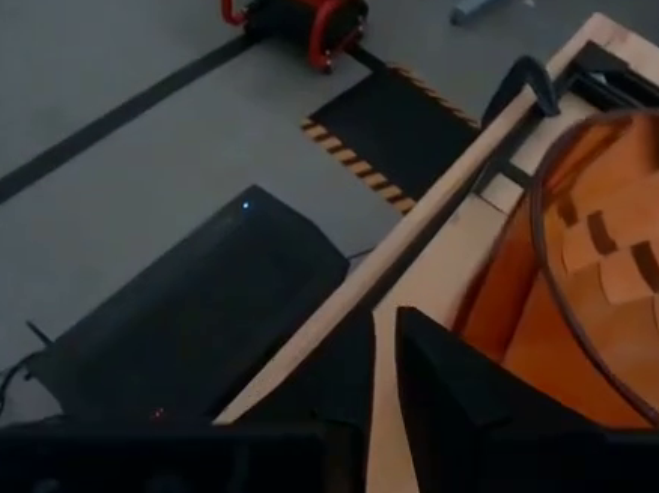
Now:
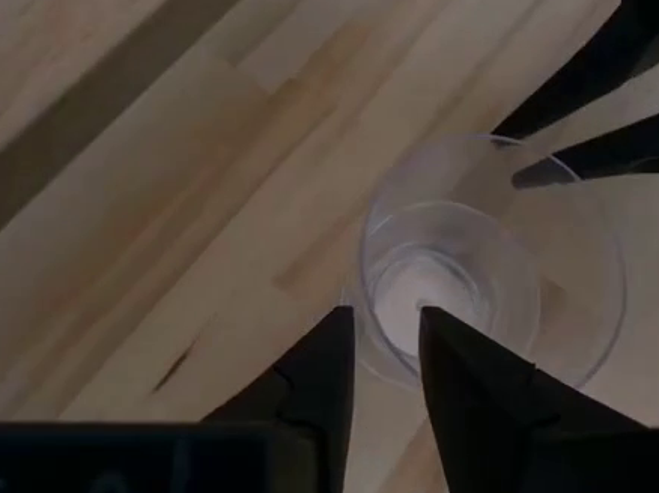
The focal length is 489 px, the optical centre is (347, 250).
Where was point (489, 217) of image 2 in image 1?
out of view
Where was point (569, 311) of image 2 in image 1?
out of view
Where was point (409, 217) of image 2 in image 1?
out of view
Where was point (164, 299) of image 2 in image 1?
out of view
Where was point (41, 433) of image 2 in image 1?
on the gripper
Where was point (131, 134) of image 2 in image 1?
out of view
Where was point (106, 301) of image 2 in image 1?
out of view
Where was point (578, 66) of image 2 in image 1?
moved
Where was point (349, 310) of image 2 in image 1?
on the gripper
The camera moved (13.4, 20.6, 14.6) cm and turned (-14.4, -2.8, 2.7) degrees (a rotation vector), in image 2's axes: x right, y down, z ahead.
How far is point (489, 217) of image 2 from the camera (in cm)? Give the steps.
Same point in image 1: out of view, so can't triangulate
Estimated depth ≈ 21.3 cm
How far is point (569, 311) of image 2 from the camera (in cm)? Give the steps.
Same point in image 1: out of view, so can't triangulate
Estimated depth ≈ 21.1 cm
